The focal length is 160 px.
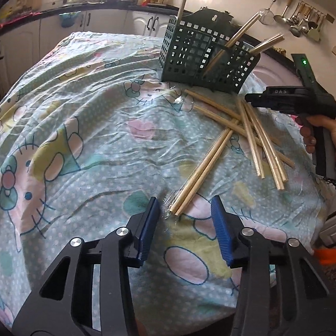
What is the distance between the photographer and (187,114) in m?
0.204

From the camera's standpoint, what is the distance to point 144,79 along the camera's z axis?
0.772 feet

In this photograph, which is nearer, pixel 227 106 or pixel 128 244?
pixel 128 244

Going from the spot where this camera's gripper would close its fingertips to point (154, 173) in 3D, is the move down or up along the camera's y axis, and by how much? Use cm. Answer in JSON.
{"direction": "up", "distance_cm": 2.7}

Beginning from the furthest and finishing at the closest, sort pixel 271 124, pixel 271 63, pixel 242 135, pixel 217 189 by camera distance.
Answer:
pixel 271 63 → pixel 271 124 → pixel 242 135 → pixel 217 189

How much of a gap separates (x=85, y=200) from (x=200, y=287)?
10.7 centimetres

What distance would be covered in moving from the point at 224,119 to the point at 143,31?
132.8 centimetres

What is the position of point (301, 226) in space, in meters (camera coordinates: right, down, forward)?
(0.168, 0.077, 0.140)

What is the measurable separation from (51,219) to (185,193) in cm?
11.3

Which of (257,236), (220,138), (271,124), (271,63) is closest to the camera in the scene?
(257,236)

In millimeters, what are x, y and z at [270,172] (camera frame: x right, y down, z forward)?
(137, 7, 182)

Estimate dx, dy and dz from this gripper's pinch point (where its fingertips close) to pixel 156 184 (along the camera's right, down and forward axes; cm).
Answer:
(-2.1, -1.8, 0.2)

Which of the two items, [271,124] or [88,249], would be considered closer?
[88,249]

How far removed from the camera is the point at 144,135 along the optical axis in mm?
161

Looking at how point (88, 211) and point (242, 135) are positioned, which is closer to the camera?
point (88, 211)

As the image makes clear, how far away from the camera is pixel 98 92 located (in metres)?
0.168

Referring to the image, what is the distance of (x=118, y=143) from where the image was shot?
14.7 centimetres

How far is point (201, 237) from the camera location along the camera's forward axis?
11.6 cm

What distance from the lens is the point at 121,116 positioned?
16.9 cm

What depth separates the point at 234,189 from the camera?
151mm

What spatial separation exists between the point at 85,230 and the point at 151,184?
6.5cm

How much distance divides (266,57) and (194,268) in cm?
88.5

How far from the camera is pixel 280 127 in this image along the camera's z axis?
0.279m

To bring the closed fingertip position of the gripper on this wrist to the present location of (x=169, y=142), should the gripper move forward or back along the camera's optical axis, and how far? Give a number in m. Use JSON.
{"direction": "forward", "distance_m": 0.033}

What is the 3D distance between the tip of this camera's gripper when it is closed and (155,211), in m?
0.031

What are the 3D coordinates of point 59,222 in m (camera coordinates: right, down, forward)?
(-0.083, 0.041, 0.094)

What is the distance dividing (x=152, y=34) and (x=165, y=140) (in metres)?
1.272
